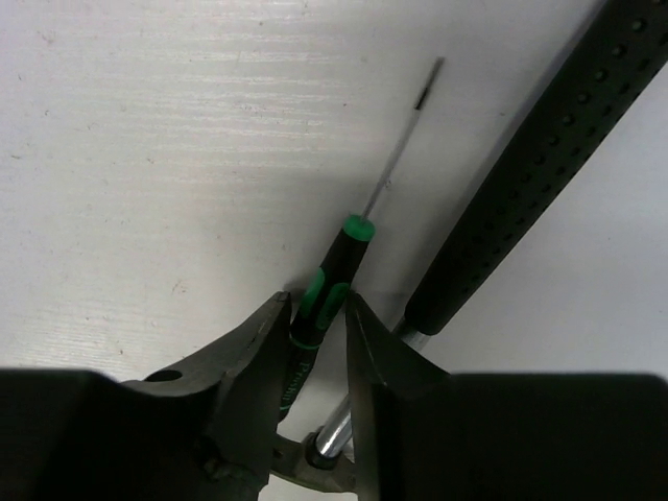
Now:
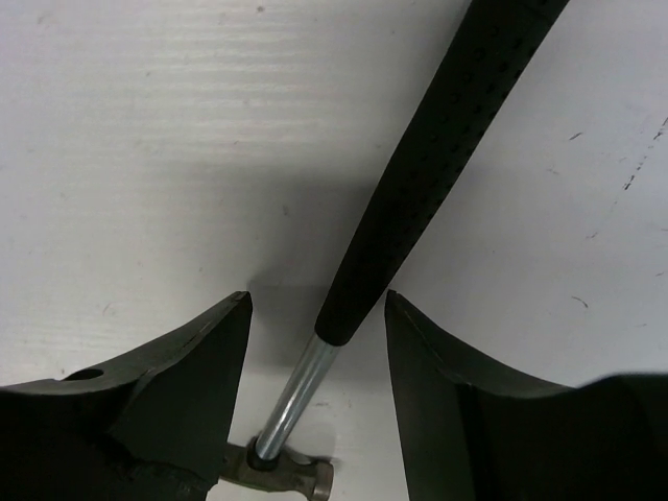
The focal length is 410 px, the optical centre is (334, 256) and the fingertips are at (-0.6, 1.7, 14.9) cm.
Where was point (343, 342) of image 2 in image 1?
[435, 332]
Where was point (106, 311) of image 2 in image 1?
[177, 288]
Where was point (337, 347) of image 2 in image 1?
[428, 336]
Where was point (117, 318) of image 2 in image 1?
[187, 296]
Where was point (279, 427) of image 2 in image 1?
[346, 423]
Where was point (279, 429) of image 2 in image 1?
[345, 425]
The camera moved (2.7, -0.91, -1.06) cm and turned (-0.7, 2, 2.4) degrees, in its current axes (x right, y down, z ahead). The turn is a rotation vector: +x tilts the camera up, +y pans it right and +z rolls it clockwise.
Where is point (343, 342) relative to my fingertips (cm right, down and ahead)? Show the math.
Match in image 1: (435, 332)
Lens distortion: small
With the camera's turn undone = (435, 332) rotated by (0.7, -2, -2.4) degrees = (423, 322)
Disparity in x = 423 - 343 = 80 px
Pixels from centre = 423 - 334 = 89 px
Depth = (focal length * move right - pixels from centre * move ahead) / disparity = (410 * 2.7 - 89 * (-1.06)) / 80 = (1107 - (-94.34)) / 80 = 1201.34 / 80 = 15.0 cm
Right of the camera = (x - centre x) * depth / focal length = (343 - 334) * 15.0 / 410 = 0.3 cm
Down from the camera = (y - centre y) * depth / focal length = (342 - 256) * 15.0 / 410 = 3.1 cm
Offset = (right, down, depth) - fingertips = (0.3, 3.1, 15.0) - (-0.6, 1.7, 14.9) = (0.9, 1.4, 0.1) cm
Between the fingers? yes
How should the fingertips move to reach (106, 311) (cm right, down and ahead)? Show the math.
Match in image 1: (177, 288)
Lens distortion: small
With the camera's turn undone = (177, 288) rotated by (0.7, -2, -2.4) degrees = (162, 290)
Disparity in x = 162 - 106 = 56 px
Pixels from centre = 162 - 334 = -172 px
Depth = (focal length * move right - pixels from centre * move ahead) / disparity = (410 * 2.7 - (-172) * (-1.06)) / 56 = (1107 - 182.32) / 56 = 924.68 / 56 = 16.5 cm
Right of the camera = (x - centre x) * depth / focal length = (106 - 334) * 16.5 / 410 = -9.2 cm
Down from the camera = (y - centre y) * depth / focal length = (311 - 256) * 16.5 / 410 = 2.2 cm
Offset = (right, down, depth) - fingertips = (-9.2, 2.2, 16.5) - (-0.6, 1.7, 14.9) = (-8.6, 0.5, 1.6) cm
Between the fingers? no
